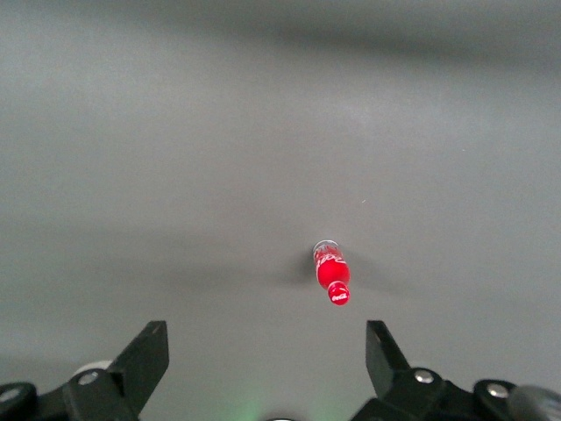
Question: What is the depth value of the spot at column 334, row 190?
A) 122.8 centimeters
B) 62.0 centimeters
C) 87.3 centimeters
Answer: B)

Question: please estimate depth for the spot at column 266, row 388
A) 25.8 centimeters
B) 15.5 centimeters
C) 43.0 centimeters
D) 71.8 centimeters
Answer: D)

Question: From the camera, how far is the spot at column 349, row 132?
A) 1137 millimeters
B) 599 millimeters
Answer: B)

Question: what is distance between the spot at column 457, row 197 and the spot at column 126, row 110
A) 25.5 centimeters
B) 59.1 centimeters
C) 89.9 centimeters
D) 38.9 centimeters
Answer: B)

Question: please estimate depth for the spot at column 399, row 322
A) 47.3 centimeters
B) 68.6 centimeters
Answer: B)

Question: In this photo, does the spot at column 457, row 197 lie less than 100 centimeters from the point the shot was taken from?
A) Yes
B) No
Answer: A)

